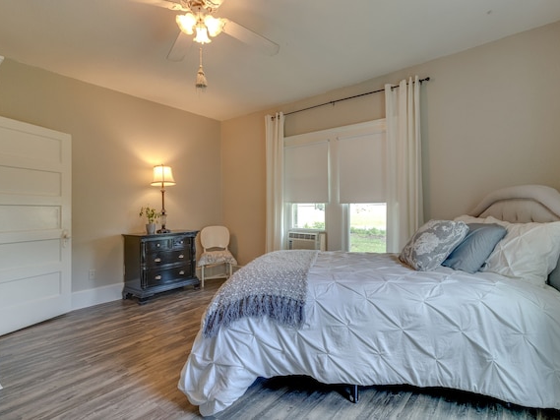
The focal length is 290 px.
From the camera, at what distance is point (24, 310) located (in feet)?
9.76

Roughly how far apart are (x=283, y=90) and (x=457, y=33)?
1.96 meters

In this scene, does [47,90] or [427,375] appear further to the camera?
[47,90]

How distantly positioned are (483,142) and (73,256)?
4.55 m

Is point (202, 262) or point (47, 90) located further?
point (202, 262)

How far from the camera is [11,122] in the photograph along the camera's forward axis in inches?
115

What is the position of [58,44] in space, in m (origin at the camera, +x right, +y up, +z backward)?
(-2.01, 1.51, -2.77)

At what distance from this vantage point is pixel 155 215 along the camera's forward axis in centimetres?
421

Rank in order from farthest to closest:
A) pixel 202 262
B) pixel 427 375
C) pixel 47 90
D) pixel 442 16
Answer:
pixel 202 262, pixel 47 90, pixel 442 16, pixel 427 375

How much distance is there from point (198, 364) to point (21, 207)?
2600mm

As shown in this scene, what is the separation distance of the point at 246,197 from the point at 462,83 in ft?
10.6

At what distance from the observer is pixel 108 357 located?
2.35 m

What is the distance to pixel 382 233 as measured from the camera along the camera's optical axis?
3376 mm

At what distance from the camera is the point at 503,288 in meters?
1.52

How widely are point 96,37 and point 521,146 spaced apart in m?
3.82

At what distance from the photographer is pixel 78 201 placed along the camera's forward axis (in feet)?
11.7

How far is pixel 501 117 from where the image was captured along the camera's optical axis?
100.0 inches

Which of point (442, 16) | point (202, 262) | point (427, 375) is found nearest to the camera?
point (427, 375)

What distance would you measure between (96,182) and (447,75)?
4.15m

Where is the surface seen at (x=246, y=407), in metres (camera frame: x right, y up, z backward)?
(-0.19, -1.15, -1.70)

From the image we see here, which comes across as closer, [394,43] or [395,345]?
[395,345]

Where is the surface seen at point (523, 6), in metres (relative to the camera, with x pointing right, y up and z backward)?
(1.84, 1.54, -2.11)

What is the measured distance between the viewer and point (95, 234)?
3707 mm
